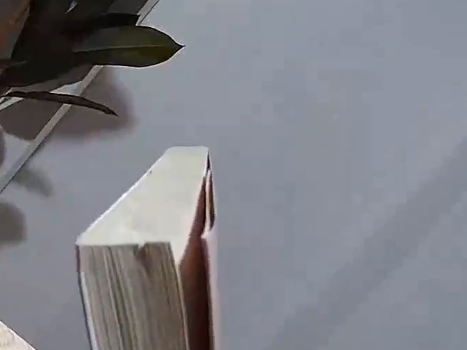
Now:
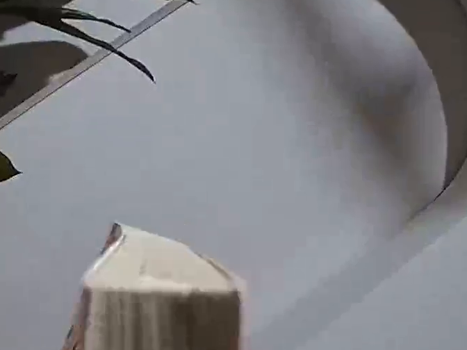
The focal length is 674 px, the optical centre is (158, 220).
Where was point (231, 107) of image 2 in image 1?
out of view
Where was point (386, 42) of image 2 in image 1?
out of view
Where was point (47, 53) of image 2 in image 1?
out of view
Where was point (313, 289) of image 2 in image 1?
out of view
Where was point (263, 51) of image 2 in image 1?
out of view
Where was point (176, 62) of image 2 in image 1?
out of view
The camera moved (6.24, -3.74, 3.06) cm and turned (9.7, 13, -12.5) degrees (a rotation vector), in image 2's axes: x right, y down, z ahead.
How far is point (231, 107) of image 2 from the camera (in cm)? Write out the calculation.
Match in image 1: out of view, so can't triangulate
Depth ≈ 166.4 cm
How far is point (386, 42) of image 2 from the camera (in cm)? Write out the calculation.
Match in image 1: out of view, so can't triangulate
Depth ≈ 172.3 cm
